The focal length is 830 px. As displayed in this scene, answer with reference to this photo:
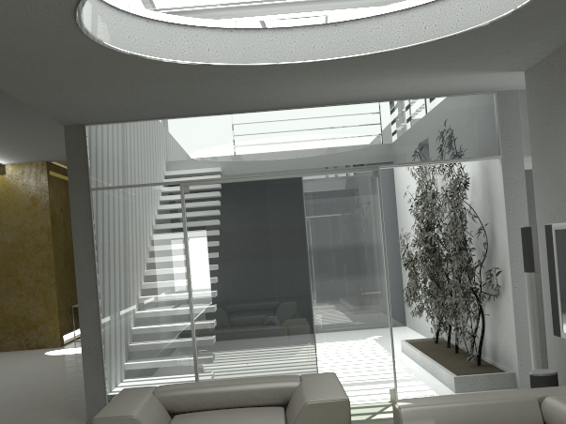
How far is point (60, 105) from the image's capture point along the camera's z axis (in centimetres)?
651

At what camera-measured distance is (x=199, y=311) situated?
7.40 metres

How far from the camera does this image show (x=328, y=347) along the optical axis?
7.41m

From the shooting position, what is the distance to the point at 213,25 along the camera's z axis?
5512 millimetres

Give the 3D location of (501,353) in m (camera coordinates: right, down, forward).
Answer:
(2.09, 1.36, 7.99)

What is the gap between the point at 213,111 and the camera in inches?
290

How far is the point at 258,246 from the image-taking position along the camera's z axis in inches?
293

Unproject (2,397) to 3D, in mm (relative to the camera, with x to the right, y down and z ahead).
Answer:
(-3204, 2115, 9344)

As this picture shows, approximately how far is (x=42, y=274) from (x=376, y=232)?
8737mm

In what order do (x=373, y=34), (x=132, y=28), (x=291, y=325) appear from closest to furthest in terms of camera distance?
1. (x=132, y=28)
2. (x=373, y=34)
3. (x=291, y=325)

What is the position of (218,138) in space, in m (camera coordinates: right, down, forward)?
(-0.59, -0.66, 7.51)

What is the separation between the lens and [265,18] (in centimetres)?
555

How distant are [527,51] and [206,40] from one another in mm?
2281

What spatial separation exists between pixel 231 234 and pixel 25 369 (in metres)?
5.79

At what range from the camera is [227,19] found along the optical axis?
5.49m

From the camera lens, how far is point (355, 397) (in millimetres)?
7394

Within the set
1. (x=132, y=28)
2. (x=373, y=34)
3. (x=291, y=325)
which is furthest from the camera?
(x=291, y=325)

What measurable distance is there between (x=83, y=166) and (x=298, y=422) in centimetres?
374

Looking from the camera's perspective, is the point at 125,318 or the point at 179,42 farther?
the point at 125,318

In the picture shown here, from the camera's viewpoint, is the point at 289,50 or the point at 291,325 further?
the point at 291,325

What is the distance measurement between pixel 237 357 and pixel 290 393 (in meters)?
2.03

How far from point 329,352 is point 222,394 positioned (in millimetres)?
2160

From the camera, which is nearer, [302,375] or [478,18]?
[478,18]
